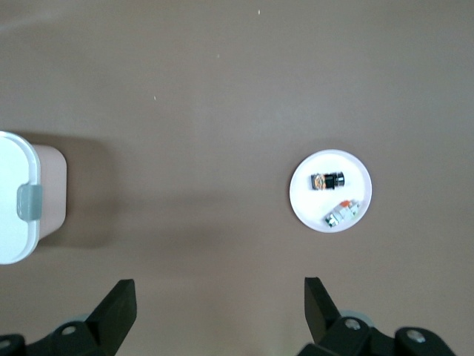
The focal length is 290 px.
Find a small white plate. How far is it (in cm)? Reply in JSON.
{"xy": [304, 197], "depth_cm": 65.0}
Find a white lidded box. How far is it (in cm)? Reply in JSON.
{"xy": [15, 223], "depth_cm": 50.3}
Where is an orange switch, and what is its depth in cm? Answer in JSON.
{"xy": [327, 180], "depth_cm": 63.4}
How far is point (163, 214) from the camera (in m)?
0.660
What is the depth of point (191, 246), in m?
0.667
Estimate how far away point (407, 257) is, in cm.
67.0
